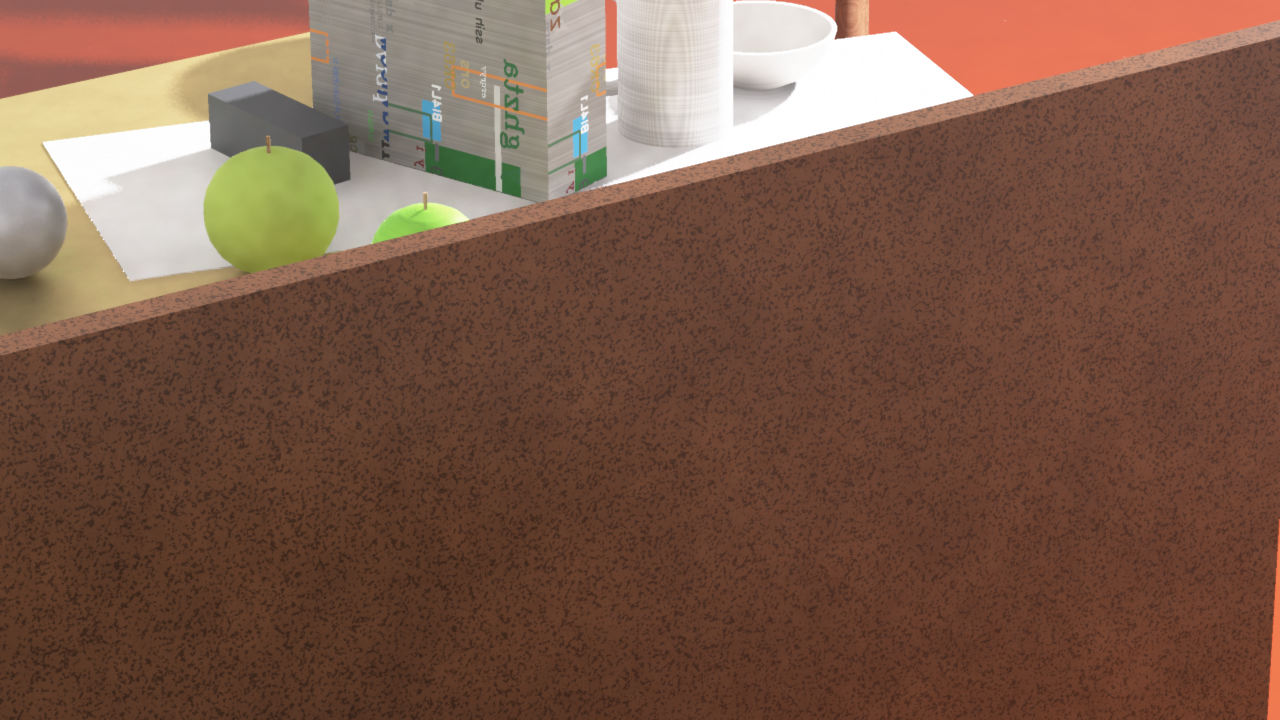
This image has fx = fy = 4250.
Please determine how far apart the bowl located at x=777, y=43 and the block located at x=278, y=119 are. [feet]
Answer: From the bowl located at x=777, y=43 to the block located at x=278, y=119 it is 1.2 feet.
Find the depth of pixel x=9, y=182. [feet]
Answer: In camera coordinates, pixel x=9, y=182 has a depth of 8.1 feet.
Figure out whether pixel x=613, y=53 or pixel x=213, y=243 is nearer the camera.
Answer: Depth-wise, of pixel x=213, y=243 and pixel x=613, y=53, the nearer is pixel x=213, y=243.
